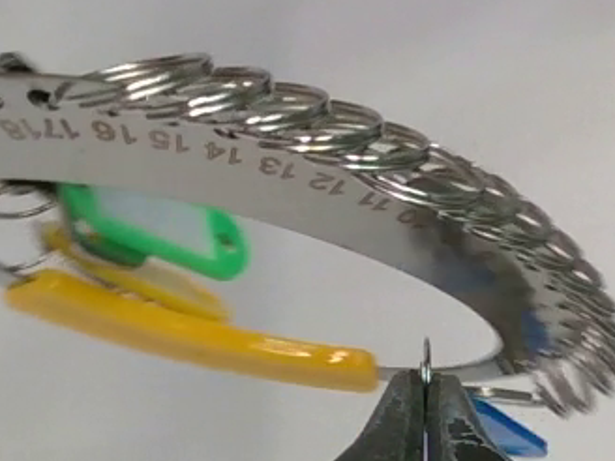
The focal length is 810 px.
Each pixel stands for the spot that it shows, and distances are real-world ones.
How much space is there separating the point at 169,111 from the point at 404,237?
0.123ft

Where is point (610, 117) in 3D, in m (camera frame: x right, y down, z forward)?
(0.143, -0.054, 0.370)

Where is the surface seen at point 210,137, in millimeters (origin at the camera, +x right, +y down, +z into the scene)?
(-12, -12, 115)

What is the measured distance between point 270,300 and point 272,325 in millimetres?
14

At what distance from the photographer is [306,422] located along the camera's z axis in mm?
393

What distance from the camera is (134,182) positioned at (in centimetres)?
12.4

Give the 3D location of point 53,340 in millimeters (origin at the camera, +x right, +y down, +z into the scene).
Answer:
(-154, 69, 527)

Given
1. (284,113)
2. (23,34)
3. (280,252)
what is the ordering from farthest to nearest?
(23,34), (280,252), (284,113)

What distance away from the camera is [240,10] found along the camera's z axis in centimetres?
56.5

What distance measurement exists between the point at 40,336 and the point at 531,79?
340mm

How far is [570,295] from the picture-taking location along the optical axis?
13.1cm

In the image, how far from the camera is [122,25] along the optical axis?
0.635 m

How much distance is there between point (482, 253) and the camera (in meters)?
0.123

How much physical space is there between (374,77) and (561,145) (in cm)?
12.9

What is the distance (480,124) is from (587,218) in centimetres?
8.4

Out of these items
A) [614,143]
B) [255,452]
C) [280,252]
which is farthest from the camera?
[280,252]

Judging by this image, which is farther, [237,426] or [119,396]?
[119,396]

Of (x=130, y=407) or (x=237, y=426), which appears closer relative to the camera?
(x=237, y=426)

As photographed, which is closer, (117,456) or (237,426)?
(237,426)

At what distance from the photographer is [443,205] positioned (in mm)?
118

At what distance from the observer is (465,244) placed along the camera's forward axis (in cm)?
12.2

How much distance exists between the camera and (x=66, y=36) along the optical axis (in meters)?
0.672

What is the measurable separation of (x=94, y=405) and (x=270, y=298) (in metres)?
0.128
